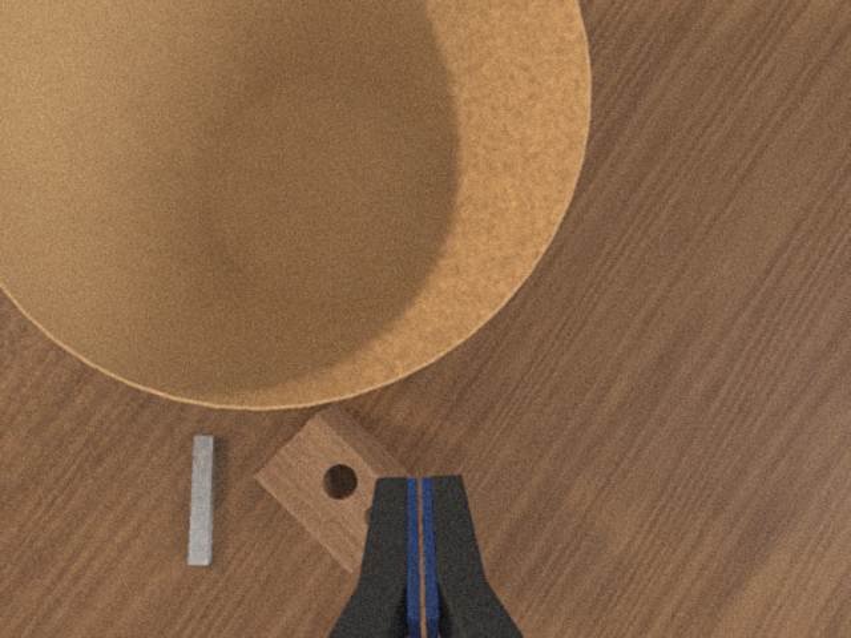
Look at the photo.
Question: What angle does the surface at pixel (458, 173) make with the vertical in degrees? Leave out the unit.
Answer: 37

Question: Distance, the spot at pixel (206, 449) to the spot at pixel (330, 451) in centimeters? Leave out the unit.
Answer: 10.8

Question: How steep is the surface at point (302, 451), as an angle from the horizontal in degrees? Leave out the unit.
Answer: 0

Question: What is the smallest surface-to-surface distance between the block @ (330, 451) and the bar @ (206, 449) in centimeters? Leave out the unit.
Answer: 4.5

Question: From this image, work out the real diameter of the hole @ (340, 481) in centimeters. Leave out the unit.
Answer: 1.7

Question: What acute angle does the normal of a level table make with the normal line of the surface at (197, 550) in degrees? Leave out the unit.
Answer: 0

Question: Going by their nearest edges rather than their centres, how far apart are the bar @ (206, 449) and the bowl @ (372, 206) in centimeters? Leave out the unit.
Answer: 7.7

